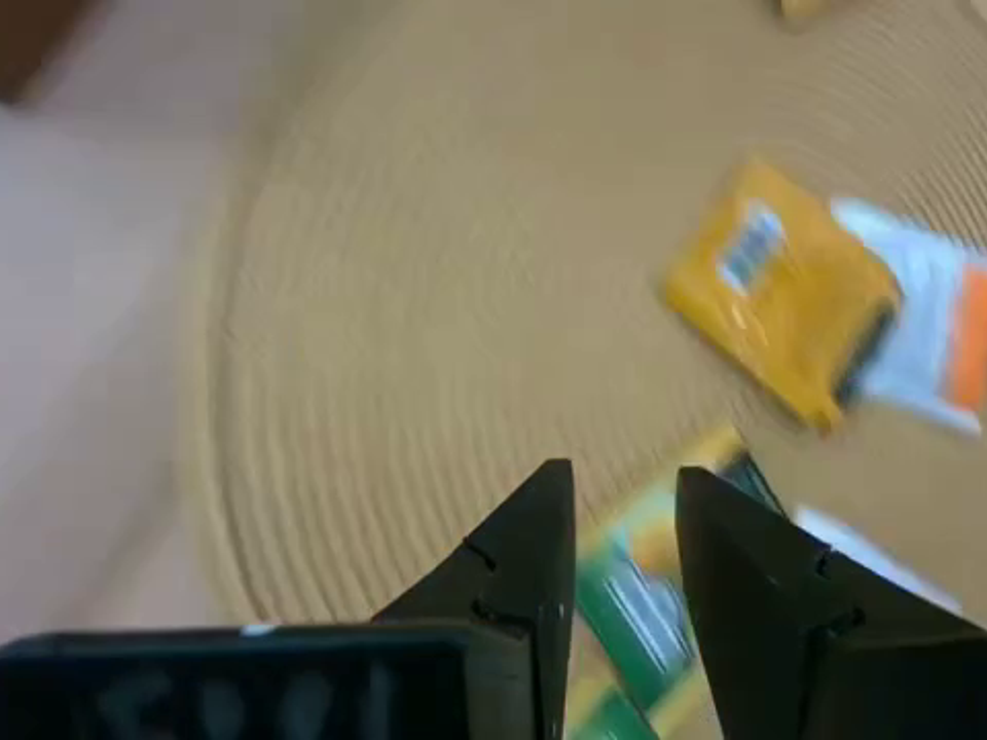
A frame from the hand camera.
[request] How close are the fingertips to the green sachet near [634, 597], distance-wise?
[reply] Around 10.5 cm
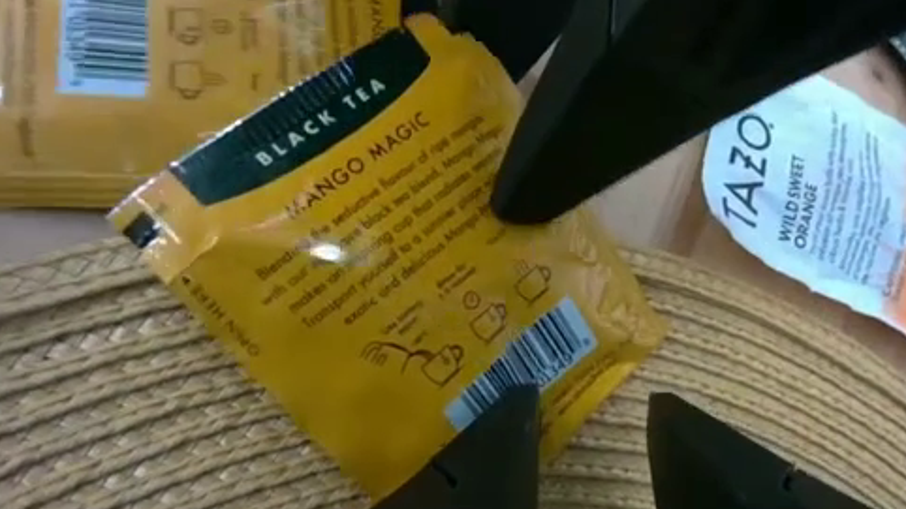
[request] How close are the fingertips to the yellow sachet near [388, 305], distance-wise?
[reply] Around 4.3 cm
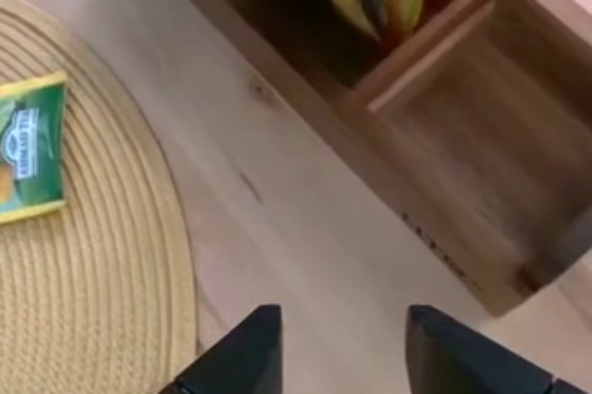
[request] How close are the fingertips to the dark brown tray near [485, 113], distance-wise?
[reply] Around 14.6 cm
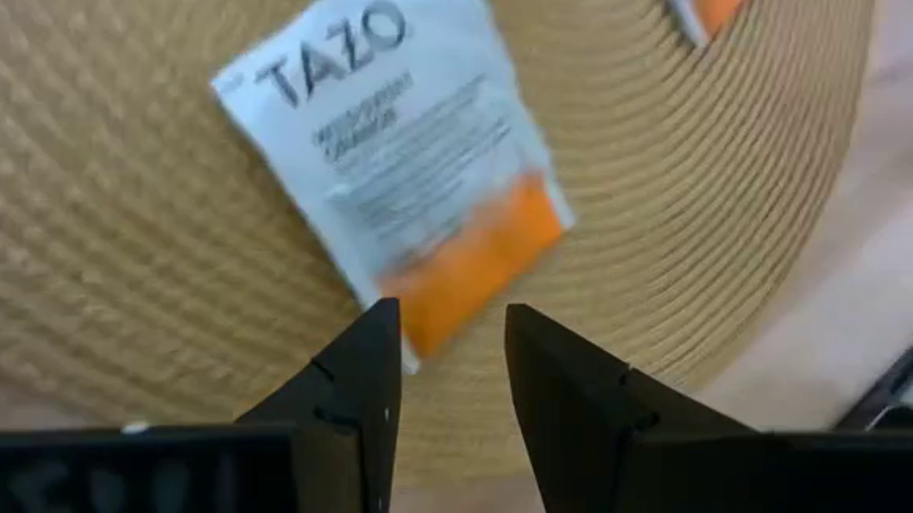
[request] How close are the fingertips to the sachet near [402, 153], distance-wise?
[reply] Around 4.3 cm
